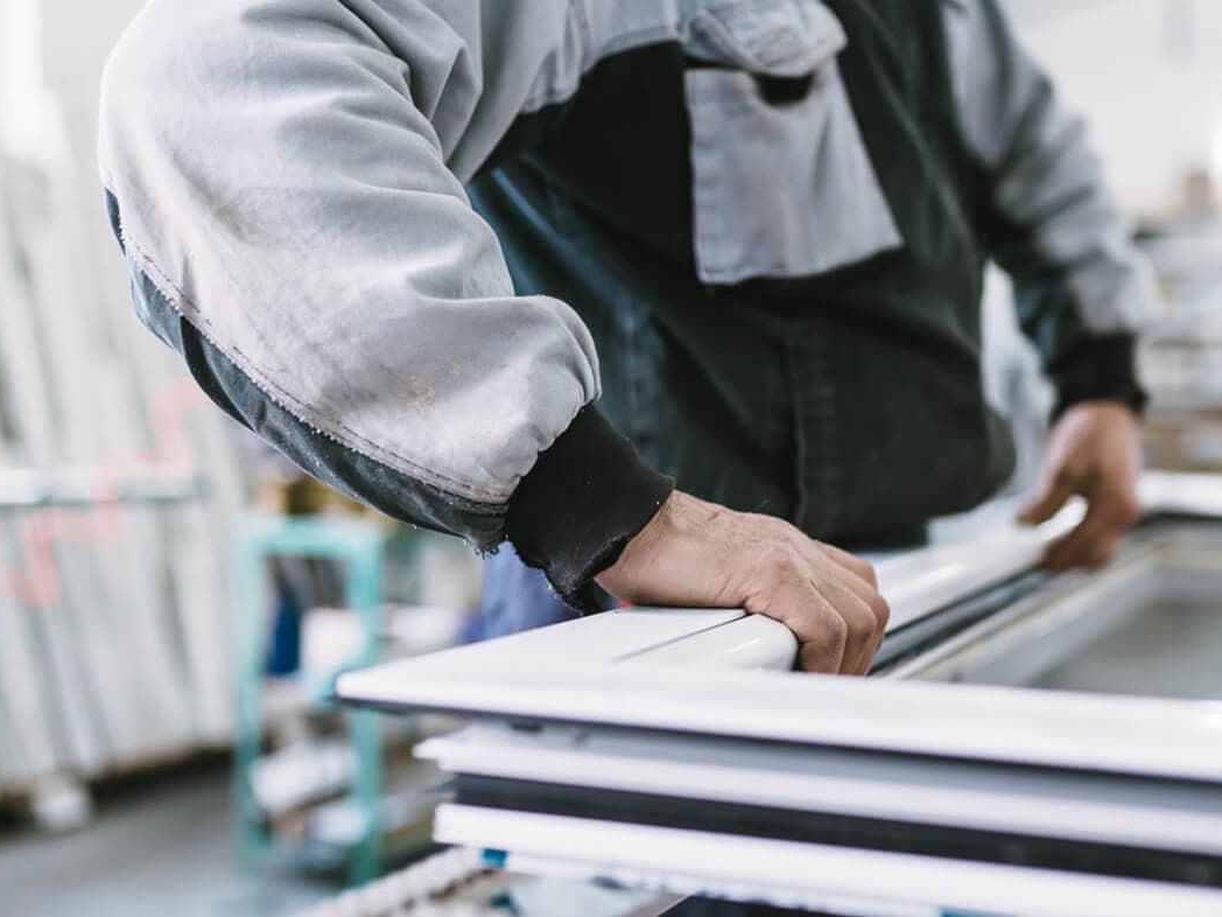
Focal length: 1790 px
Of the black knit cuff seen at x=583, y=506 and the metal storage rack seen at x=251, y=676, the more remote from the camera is the metal storage rack.
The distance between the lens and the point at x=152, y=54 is 0.95 m.
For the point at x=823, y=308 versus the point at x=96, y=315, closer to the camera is the point at x=823, y=308.
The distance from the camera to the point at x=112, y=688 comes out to 4.04 m.
